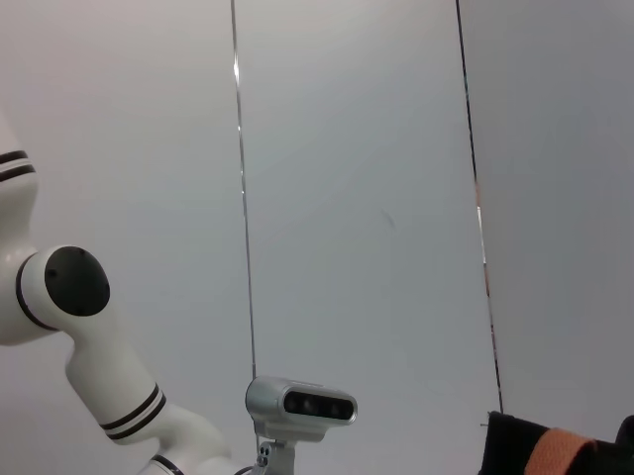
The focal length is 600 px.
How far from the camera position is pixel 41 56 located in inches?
33.81

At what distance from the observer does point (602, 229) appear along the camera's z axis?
78.2 centimetres

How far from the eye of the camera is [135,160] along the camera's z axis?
2.877 ft

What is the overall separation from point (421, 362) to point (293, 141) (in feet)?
1.33

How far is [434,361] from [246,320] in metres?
0.31

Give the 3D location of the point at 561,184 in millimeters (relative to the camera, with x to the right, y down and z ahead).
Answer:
(331, -76, 843)

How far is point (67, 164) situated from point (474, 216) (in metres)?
0.63

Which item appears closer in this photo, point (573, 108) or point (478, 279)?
point (573, 108)

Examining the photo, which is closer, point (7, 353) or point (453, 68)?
point (7, 353)

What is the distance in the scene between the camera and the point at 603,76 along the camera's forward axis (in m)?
0.77

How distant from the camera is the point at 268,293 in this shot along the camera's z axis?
907 mm

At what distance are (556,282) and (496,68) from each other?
350mm

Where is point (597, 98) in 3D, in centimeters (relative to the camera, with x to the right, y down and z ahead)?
(35.3, -18.1, 78.0)

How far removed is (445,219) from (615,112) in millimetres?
311

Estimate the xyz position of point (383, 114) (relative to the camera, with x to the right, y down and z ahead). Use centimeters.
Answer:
(9.8, -20.5, 98.3)

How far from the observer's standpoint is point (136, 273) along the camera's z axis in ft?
2.83

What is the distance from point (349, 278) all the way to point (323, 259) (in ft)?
0.17

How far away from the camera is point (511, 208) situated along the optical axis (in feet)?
3.08

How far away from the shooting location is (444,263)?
3.222ft

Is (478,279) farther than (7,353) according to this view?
Yes

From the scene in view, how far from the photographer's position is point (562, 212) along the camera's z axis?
0.84m
